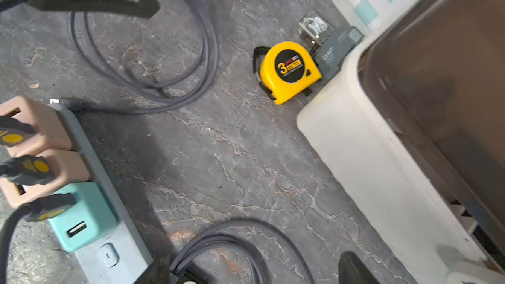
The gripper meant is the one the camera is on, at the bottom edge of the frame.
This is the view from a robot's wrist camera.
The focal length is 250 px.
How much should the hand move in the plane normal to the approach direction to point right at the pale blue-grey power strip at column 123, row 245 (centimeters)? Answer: It's 10.9 cm left and 8.7 cm down in the gripper's frame.
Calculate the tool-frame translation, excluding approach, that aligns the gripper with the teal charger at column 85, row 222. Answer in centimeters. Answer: In the gripper frame, pointing the fingers straight at the teal charger at column 85, row 222 calls for a shift of 11.5 cm left and 4.1 cm down.
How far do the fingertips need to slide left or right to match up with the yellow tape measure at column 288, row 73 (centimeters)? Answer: 4.0 cm right or so.
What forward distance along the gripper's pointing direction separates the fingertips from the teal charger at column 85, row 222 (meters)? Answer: 0.069 m along the approach axis.
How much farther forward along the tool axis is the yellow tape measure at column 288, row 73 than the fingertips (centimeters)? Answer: Something like 20.7 cm.
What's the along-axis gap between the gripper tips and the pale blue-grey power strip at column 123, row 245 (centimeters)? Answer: Approx. 9.1 cm.
